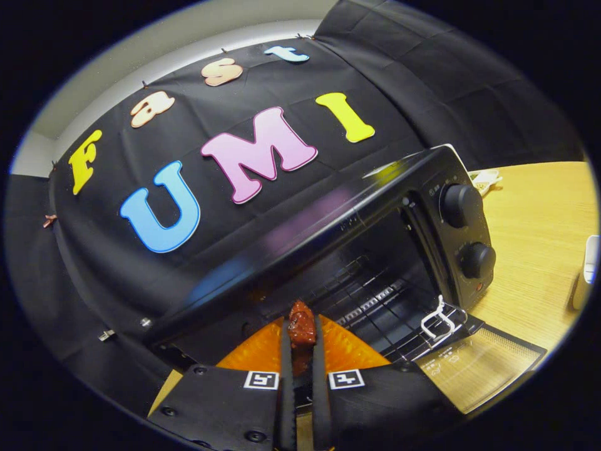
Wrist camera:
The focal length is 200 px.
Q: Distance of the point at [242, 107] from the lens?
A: It's 680mm away.
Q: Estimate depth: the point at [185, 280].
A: I'd say 632mm.
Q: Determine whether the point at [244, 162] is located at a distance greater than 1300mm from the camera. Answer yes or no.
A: no
